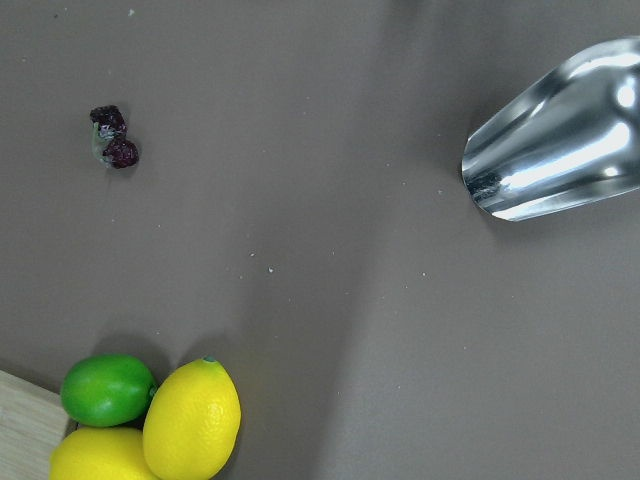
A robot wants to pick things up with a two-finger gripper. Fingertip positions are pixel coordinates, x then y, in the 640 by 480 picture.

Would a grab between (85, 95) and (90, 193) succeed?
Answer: No

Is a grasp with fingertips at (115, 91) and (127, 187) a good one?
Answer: Yes

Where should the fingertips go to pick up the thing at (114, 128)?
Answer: [[90, 143], [148, 135]]

